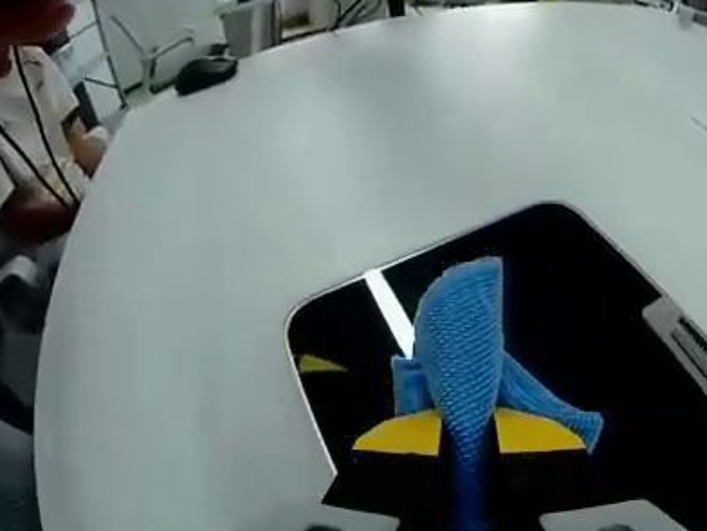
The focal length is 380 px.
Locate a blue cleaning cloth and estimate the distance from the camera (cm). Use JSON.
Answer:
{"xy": [460, 342], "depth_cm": 10.8}

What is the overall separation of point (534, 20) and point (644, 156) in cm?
39.6

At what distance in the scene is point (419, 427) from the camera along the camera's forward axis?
94mm

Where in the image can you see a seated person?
(13, 141)

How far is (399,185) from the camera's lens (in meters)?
0.23

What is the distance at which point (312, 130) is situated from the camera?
29.4 cm

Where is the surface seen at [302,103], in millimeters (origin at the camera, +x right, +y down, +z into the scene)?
(-55, -150, 338)

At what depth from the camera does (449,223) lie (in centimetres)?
19.6

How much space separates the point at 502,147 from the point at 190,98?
409mm

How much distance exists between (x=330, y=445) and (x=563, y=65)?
1.326ft

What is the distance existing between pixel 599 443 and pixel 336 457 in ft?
0.31

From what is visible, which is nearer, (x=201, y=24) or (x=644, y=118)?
(x=644, y=118)

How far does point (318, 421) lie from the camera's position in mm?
139

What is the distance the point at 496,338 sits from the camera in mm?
109

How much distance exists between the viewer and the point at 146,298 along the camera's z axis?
0.689ft

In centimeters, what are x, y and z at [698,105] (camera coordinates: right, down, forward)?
(33.5, -16.2, 23.7)

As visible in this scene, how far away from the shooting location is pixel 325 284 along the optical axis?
0.19 meters

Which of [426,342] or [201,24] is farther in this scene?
[201,24]

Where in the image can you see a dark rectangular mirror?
(644,396)

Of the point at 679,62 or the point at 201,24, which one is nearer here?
the point at 679,62
